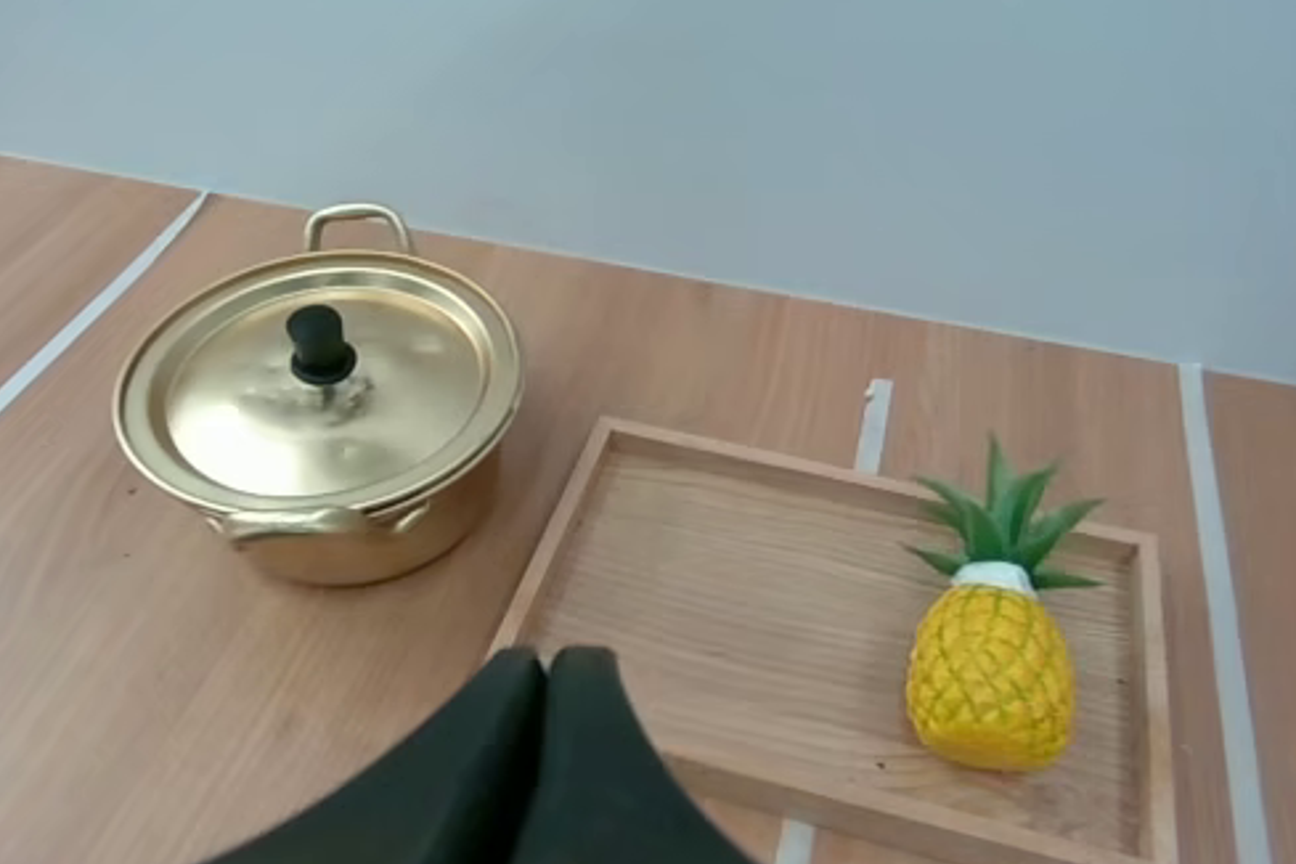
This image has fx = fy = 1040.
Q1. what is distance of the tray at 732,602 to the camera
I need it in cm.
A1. 44.7cm

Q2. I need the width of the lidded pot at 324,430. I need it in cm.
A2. 16.9cm

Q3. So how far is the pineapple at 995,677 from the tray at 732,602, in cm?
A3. 12.4cm

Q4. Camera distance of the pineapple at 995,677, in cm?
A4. 36.0cm

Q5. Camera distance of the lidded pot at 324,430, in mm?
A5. 426mm

